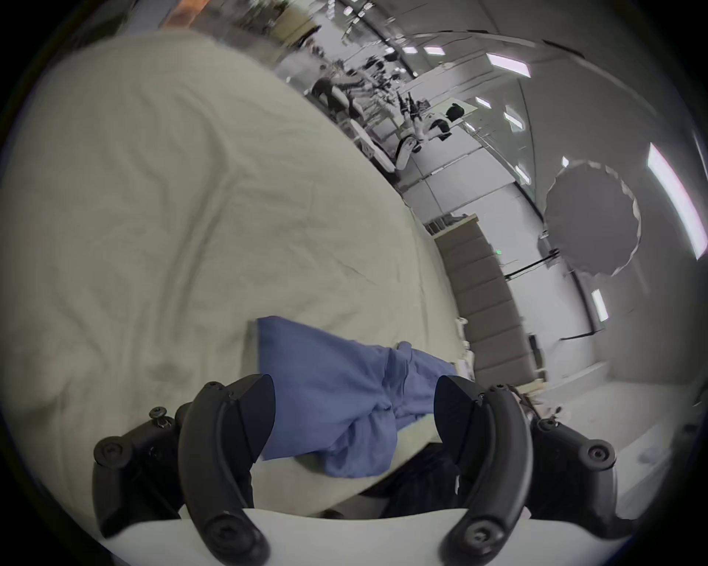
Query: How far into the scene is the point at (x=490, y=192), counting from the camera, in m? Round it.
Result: about 2.36 metres
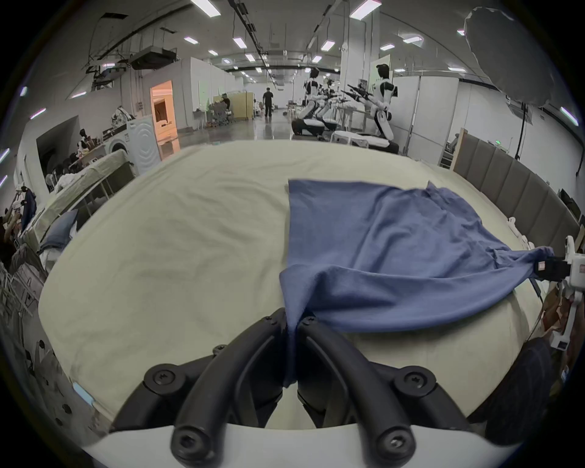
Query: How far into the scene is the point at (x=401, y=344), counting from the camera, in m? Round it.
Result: about 0.16 metres
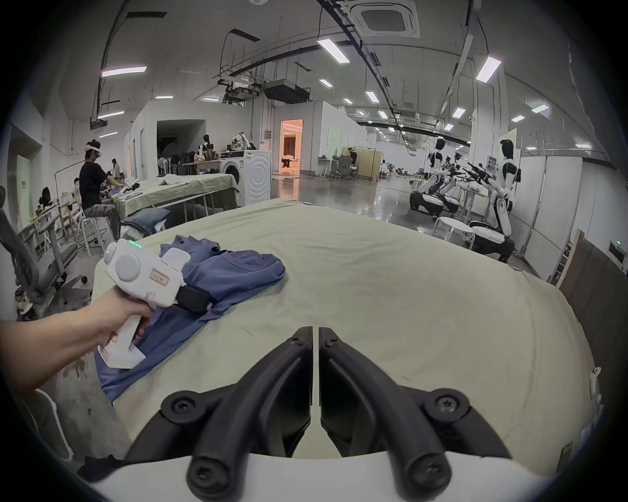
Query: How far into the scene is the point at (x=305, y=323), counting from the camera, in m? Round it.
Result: about 0.33 metres
